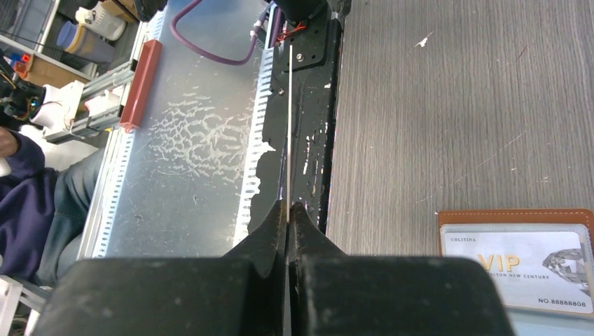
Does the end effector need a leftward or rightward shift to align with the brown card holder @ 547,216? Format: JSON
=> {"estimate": "right"}
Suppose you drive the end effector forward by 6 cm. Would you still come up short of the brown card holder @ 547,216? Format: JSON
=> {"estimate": false}
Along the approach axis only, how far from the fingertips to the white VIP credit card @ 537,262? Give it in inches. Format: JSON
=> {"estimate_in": 0.3}
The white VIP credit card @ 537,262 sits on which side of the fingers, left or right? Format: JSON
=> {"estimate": "right"}
